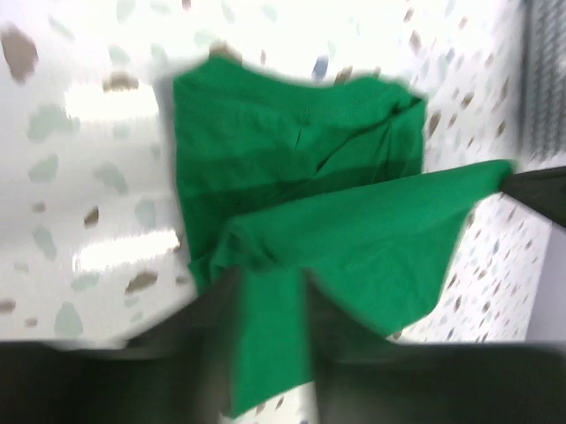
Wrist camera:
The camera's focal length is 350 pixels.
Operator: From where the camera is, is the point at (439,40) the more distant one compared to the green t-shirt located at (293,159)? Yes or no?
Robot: yes
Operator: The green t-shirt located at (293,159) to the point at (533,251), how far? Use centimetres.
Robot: My estimate is 56 cm.
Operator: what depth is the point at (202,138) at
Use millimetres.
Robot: The depth is 184 mm.
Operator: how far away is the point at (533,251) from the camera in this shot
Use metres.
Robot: I'd say 0.58 m.
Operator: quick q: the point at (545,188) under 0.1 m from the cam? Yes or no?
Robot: no
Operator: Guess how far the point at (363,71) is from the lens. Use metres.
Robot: Roughly 0.26 m.
